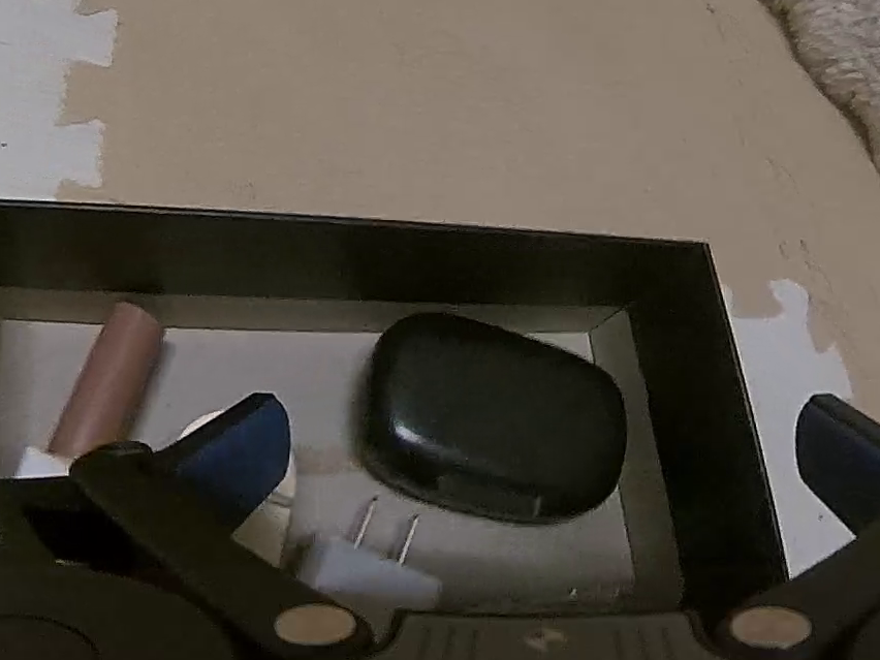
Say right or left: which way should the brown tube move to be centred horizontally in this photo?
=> right
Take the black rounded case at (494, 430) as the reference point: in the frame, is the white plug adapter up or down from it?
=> down
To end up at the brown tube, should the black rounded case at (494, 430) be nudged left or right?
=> left
